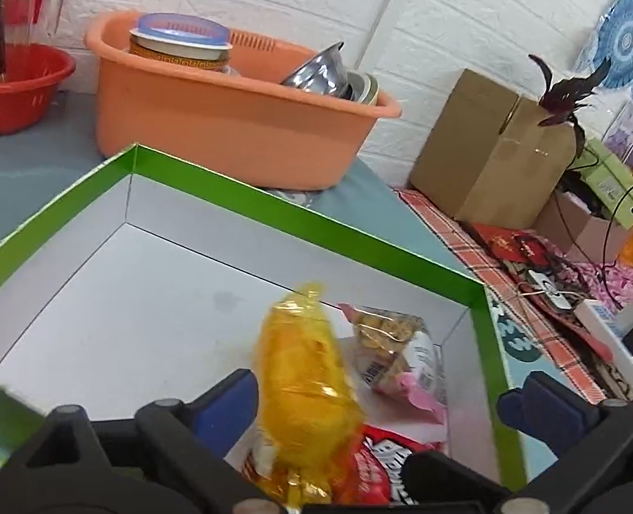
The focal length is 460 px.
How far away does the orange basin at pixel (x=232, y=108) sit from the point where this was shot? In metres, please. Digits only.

0.365

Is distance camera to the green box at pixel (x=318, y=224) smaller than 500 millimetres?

Yes.

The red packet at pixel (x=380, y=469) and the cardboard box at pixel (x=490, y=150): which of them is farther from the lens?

cardboard box

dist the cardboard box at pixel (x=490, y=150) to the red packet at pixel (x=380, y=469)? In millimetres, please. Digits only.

631

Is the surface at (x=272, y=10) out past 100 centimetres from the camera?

No.

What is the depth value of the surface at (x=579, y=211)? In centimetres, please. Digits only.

81.1

